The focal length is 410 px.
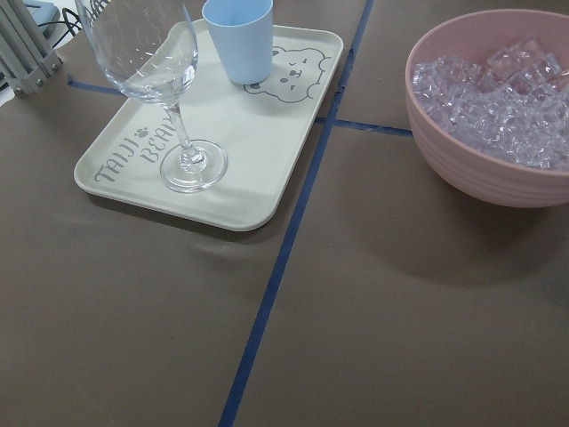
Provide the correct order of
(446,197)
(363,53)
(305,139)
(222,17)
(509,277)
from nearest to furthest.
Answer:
(509,277)
(446,197)
(305,139)
(222,17)
(363,53)

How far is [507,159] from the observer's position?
0.337m

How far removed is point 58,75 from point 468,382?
0.584 metres

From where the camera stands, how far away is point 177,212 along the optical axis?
0.390m

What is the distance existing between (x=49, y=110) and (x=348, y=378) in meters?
0.464

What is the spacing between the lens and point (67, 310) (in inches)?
13.94

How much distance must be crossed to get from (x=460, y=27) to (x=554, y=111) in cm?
11.4

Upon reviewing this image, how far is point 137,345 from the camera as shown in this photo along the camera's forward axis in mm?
332

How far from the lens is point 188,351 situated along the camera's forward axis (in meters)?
0.326

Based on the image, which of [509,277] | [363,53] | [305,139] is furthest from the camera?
[363,53]

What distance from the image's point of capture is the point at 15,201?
42.9 centimetres

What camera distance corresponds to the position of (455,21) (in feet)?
1.241

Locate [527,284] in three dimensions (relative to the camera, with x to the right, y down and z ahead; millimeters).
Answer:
(196, 55, 333)

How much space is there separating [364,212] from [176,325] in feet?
0.633

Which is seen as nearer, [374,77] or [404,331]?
[404,331]

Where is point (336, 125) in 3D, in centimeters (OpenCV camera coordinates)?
(5.6, -9.8, 45.1)

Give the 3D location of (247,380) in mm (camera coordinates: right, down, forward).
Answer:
(-28, 123, 310)

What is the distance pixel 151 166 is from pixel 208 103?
107 millimetres

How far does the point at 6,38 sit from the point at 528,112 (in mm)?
563

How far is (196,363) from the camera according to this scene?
32.1 cm

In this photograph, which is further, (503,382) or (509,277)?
(509,277)

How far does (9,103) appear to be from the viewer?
0.520 m
